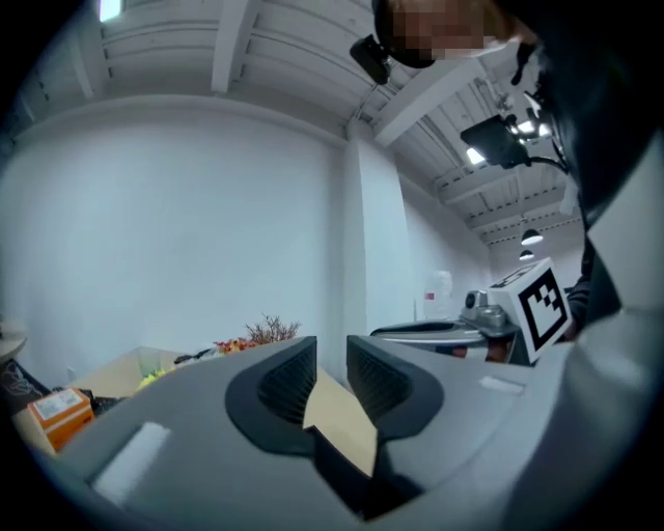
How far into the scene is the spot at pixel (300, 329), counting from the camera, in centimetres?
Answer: 97.1 centimetres.
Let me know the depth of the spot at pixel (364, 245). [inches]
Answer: 40.9 inches.
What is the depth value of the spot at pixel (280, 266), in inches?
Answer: 38.8 inches.
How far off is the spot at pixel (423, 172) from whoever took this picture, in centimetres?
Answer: 214.0 centimetres.
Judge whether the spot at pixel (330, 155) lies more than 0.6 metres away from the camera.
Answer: Yes.
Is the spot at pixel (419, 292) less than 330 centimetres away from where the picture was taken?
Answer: Yes.
